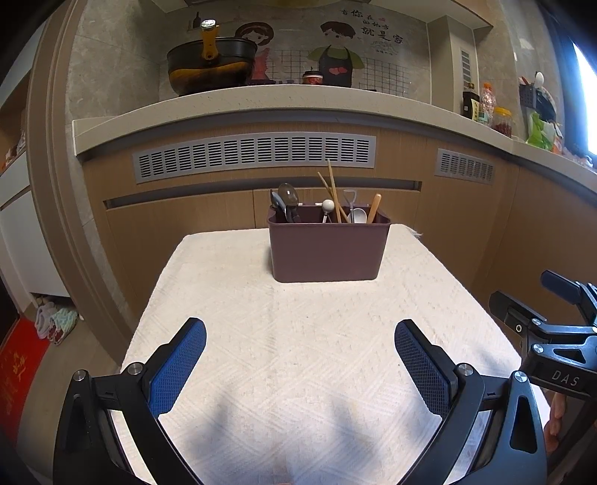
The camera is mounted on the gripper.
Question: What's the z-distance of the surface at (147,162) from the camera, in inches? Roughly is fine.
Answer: 17

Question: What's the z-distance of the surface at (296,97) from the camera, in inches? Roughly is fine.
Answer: 16

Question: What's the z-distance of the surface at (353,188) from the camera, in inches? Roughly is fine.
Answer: 21

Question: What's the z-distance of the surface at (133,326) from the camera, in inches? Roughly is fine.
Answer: 25

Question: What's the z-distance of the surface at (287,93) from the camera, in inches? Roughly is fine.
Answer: 15

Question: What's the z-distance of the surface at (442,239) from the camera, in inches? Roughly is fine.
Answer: 25

